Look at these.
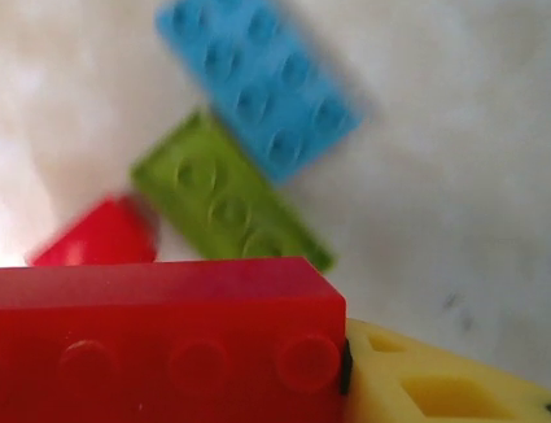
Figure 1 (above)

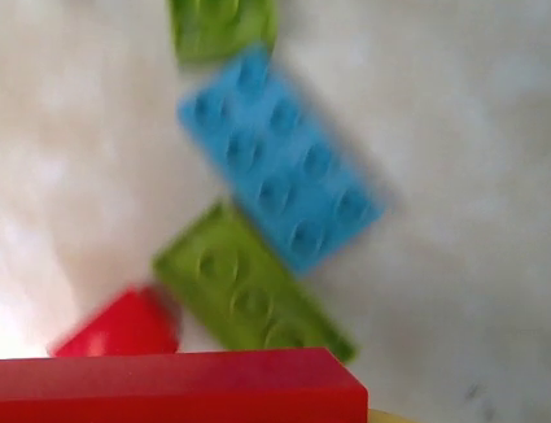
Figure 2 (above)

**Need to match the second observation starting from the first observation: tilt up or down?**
Up.

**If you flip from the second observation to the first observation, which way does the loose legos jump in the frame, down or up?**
Up.

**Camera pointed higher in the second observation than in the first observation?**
Yes.

